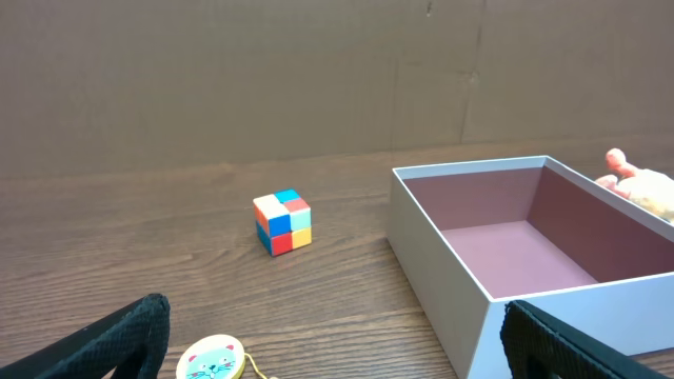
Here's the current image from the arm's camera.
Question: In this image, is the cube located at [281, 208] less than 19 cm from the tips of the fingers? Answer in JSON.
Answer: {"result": false}

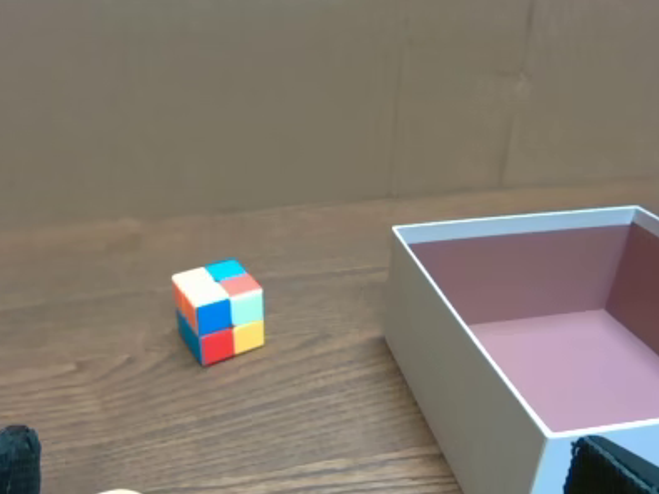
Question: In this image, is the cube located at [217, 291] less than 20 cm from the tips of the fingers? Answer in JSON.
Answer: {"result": false}

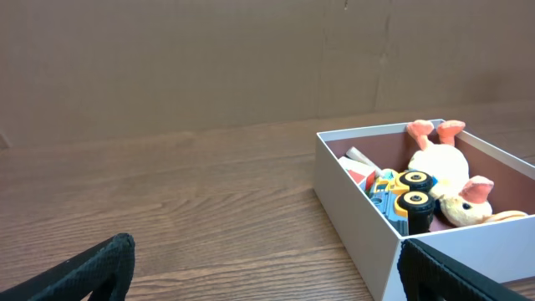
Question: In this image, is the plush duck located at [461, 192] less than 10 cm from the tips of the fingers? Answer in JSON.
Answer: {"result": false}

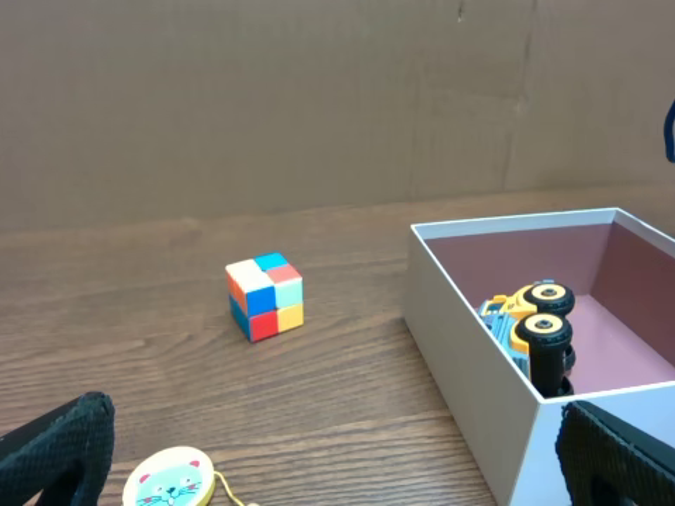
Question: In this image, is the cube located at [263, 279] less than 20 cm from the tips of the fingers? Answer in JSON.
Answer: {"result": false}

